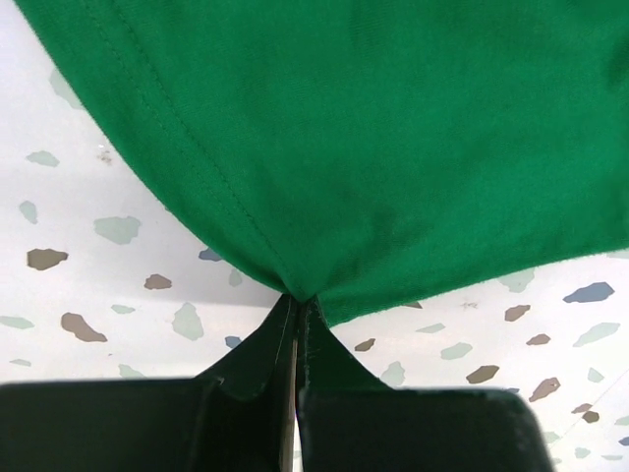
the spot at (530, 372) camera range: 0.185 meters
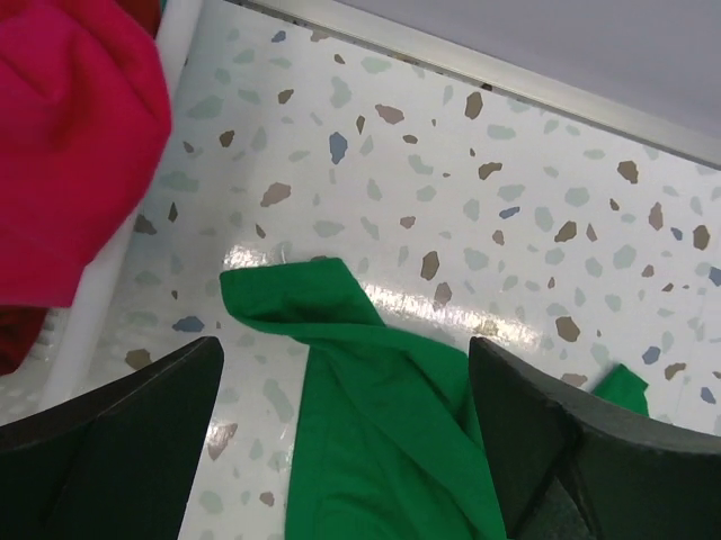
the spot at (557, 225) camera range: 0.319 meters
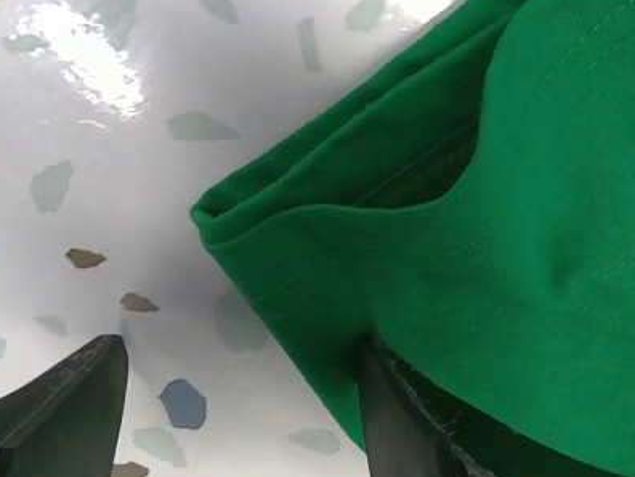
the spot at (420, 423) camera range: 0.094 meters
